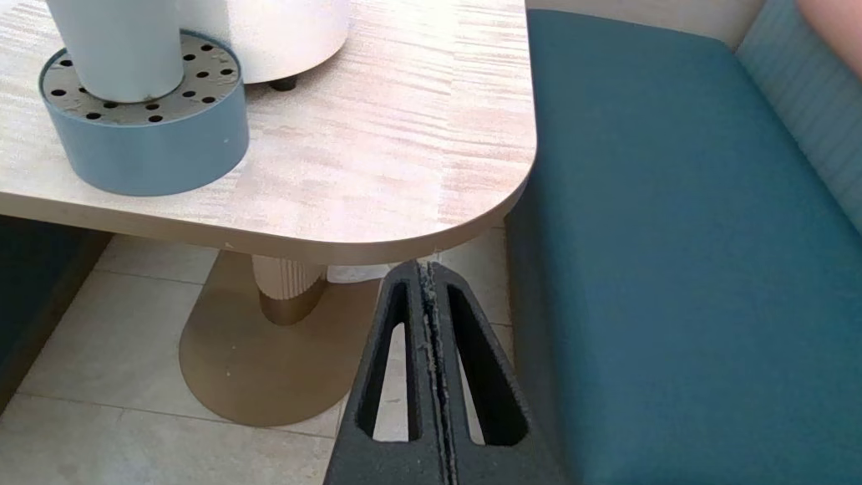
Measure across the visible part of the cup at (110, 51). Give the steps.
True size ≈ 6.1 cm
Edge pixels: (68, 51), (181, 51)
Size in the image = 181 − 68 = 113 px
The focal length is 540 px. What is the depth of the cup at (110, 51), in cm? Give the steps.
Depth = focal length × true size / size in the image = 540 × 6.1 / 113 = 29.2 cm
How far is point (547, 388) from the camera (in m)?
0.742
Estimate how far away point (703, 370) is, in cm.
67.1
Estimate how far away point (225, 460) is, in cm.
97.7
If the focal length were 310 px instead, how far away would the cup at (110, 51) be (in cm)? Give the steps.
Depth = focal length × true size / size in the image = 310 × 6.1 / 113 = 16.7 cm
